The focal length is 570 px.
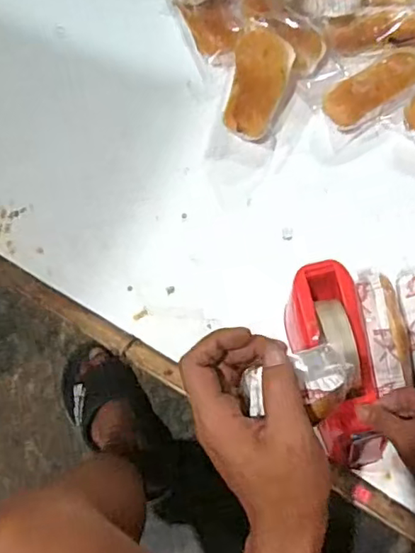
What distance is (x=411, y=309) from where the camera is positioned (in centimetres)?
59.3

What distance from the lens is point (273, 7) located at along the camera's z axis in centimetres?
77.8

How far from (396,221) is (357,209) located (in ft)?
0.171

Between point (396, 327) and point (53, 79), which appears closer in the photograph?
point (396, 327)

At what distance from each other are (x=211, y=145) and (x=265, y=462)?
0.542 m

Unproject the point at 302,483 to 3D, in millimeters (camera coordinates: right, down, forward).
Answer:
(53, 117, 313)

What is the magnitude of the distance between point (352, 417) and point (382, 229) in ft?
0.900

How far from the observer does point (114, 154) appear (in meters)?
0.802

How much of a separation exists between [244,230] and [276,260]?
0.058 metres

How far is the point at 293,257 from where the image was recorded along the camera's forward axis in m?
0.699

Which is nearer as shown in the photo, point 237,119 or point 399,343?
point 399,343

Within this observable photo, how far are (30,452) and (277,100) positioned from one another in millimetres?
645

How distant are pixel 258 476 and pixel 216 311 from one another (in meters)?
0.374

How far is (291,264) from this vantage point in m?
0.696

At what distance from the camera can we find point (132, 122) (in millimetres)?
821

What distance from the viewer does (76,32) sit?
0.885 meters

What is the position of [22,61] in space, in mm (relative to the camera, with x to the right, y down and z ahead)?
(-265, -310, 873)

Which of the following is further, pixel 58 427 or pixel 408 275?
pixel 58 427

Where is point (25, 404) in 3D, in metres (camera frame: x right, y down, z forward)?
(-0.293, 0.209, 0.951)

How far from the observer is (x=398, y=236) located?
68.9 centimetres

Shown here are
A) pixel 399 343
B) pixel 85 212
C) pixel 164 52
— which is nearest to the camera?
pixel 399 343

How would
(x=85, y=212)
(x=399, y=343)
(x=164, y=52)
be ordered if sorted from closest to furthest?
(x=399, y=343)
(x=85, y=212)
(x=164, y=52)

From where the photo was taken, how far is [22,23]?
90.2 centimetres
